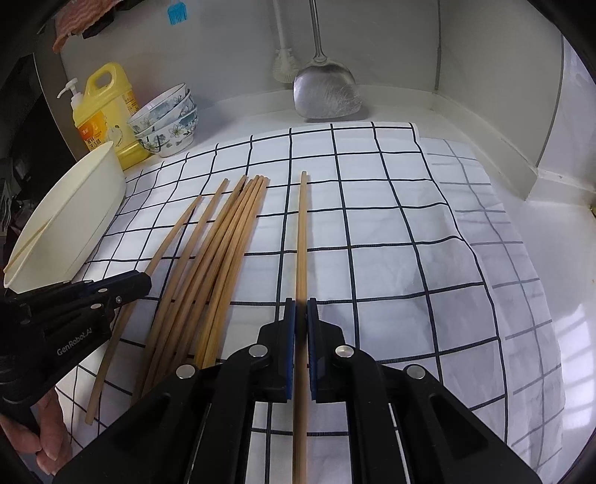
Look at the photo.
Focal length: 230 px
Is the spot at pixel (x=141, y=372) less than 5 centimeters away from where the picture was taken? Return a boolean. False
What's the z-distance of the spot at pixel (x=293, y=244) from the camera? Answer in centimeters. Maybe 16.4 centimeters.
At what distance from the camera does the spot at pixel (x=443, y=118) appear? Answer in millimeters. It's roughly 293 millimeters from the lens.
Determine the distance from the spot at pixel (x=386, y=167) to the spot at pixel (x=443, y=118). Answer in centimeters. The distance is about 24.7 centimeters.
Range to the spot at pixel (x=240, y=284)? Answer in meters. Around 0.151 meters.
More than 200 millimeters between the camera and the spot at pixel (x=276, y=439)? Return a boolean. False
